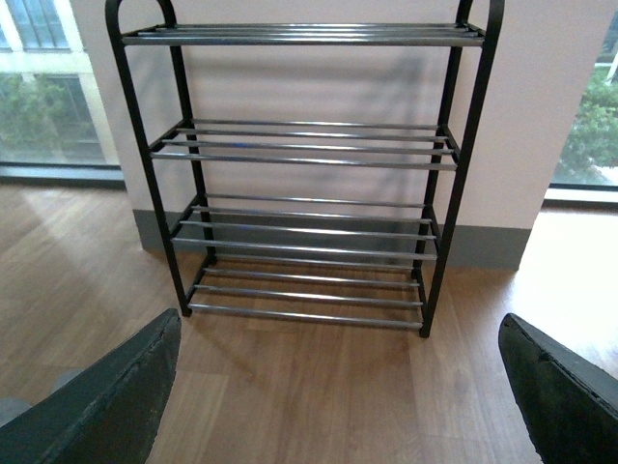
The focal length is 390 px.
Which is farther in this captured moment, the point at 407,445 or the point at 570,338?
the point at 570,338

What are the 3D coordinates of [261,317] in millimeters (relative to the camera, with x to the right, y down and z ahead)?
(-101, 169, 807)

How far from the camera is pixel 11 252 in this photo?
102.2cm

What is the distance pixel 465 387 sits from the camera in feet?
2.15

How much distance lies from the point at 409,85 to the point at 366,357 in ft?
1.64

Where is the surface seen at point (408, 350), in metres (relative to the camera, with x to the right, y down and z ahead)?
(0.189, 0.215, 0.727)

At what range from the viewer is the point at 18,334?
0.77m

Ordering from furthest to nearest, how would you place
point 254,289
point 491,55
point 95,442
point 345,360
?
1. point 254,289
2. point 345,360
3. point 491,55
4. point 95,442

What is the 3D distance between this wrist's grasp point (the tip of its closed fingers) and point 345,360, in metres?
0.65

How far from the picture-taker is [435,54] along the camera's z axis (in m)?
0.65

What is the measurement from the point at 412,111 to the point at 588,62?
28.6 centimetres

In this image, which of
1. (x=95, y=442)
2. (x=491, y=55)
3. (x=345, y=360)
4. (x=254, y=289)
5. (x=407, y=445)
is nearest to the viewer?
(x=95, y=442)

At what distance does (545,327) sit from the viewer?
765 millimetres

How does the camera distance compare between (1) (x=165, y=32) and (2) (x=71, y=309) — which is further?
(2) (x=71, y=309)

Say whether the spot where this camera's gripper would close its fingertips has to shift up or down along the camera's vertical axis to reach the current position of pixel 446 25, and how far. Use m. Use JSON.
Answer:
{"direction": "up", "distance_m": 0.337}

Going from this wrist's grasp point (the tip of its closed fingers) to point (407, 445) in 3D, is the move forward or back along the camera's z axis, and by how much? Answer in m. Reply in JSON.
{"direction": "forward", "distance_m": 0.474}

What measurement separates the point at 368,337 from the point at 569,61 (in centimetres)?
59.5

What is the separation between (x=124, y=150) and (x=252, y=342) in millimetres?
507

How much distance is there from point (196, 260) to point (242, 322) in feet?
0.84

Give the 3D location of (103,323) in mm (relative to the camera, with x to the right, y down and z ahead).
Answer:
(-428, 181, 796)

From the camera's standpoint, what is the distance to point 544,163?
74.7cm

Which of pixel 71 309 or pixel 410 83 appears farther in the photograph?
pixel 71 309

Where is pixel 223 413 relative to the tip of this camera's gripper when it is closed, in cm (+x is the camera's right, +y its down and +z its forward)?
(-14.8, 26.6, 52.5)

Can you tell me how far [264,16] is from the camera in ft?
2.09

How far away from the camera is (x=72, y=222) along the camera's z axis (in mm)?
1163

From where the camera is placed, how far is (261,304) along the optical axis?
83.1 cm

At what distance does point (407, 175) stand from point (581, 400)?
779mm
